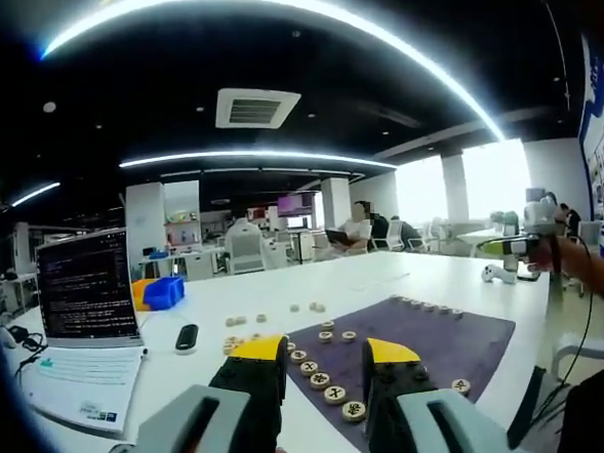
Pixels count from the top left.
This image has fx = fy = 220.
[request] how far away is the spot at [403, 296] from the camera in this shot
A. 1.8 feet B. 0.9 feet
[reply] A.
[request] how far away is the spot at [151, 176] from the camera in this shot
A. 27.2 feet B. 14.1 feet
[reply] B.
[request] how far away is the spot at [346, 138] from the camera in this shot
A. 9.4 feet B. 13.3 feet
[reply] B.
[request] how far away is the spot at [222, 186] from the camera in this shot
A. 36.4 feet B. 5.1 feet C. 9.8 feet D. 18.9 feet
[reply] D.
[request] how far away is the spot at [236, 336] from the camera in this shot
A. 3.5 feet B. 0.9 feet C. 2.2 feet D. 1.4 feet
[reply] D.
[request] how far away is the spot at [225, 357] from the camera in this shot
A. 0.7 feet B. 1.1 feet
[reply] B.
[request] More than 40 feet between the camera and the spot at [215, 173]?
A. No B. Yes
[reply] A.
